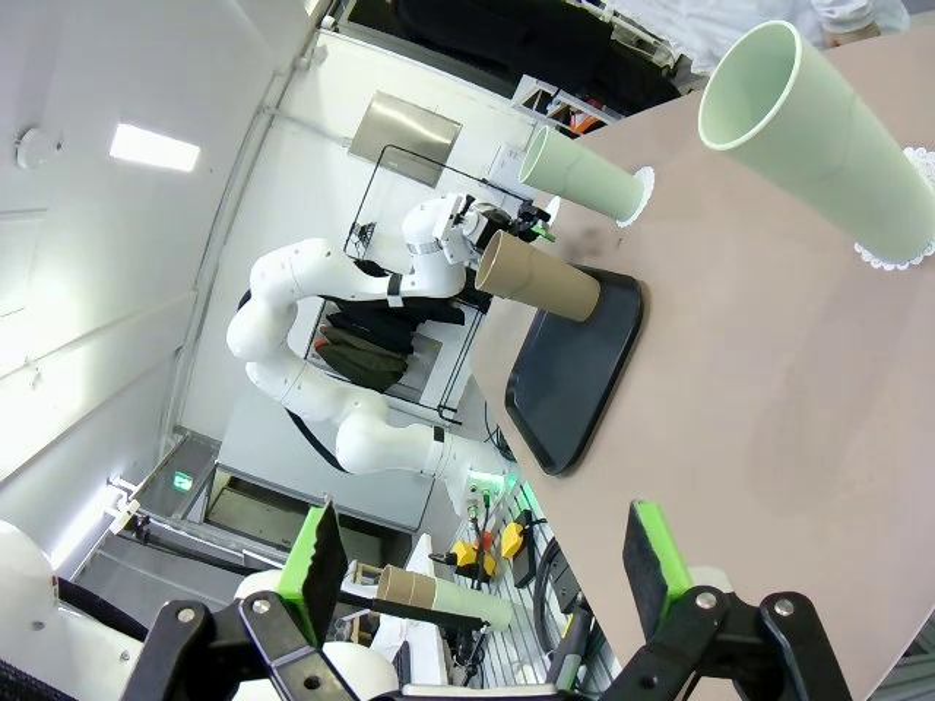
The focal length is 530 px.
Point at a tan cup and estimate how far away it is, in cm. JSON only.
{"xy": [517, 270], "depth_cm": 65.5}
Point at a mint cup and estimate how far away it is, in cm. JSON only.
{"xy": [780, 113], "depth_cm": 19.9}
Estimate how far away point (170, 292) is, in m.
3.478
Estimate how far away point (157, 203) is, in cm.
274.3
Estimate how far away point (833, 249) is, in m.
0.324
